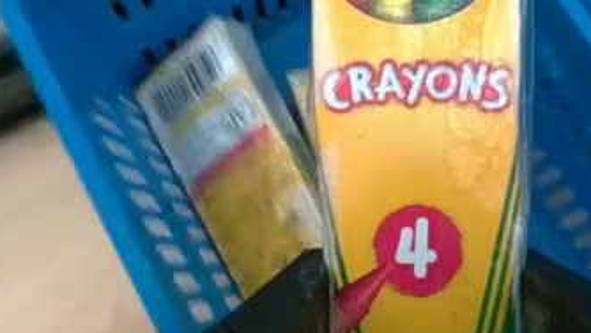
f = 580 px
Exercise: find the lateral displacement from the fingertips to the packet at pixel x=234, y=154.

Maybe 4.4 centimetres to the left.

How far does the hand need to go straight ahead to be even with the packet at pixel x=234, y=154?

About 4.8 centimetres.

